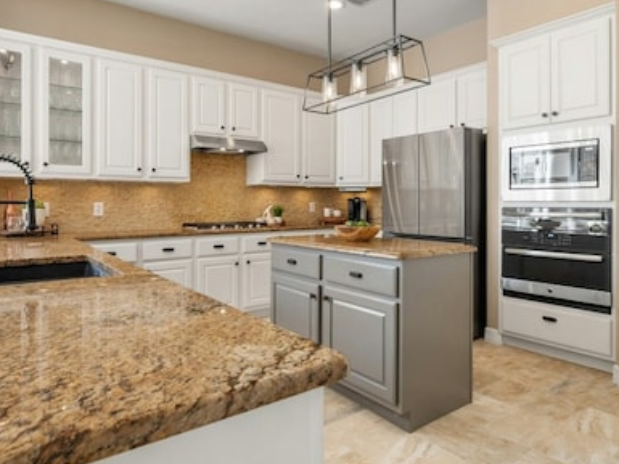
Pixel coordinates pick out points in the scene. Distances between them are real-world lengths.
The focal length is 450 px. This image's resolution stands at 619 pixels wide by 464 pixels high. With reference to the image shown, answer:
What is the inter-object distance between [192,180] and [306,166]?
128 cm

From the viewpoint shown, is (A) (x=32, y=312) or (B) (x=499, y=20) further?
(B) (x=499, y=20)

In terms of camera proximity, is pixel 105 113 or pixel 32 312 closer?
pixel 32 312

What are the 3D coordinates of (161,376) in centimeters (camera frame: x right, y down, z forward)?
(-20, 19, 62)

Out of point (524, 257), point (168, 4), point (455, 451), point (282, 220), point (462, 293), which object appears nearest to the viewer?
point (455, 451)

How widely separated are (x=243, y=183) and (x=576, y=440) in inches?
148

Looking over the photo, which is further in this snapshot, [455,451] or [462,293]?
[462,293]

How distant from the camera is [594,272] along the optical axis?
116 inches

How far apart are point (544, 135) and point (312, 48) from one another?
2979 millimetres

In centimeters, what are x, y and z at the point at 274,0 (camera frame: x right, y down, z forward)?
(-32, -209, 390)

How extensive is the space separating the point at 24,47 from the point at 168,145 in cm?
128

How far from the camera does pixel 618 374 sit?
2.79 meters

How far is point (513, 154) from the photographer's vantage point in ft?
10.9

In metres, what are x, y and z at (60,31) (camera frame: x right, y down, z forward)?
(-2.11, -1.71, 3.71)

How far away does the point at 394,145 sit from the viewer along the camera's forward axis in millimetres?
4169

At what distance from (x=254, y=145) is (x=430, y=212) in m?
1.86

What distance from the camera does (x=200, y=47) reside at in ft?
14.7

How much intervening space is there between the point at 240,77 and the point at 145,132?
116 centimetres

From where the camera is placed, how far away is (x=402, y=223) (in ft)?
13.5

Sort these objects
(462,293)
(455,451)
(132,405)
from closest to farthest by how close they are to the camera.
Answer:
(132,405) → (455,451) → (462,293)

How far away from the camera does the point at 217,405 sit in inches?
21.9

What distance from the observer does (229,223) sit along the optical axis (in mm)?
4799

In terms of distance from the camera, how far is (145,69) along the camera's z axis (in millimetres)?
3905
